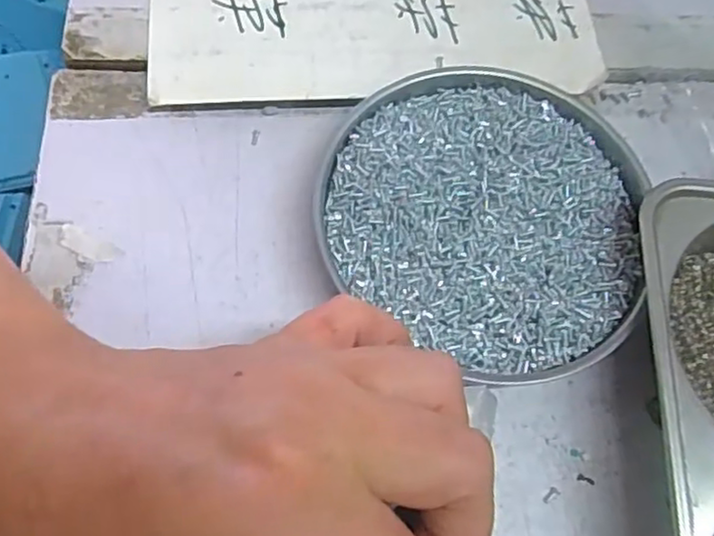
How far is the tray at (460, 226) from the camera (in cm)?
27.9
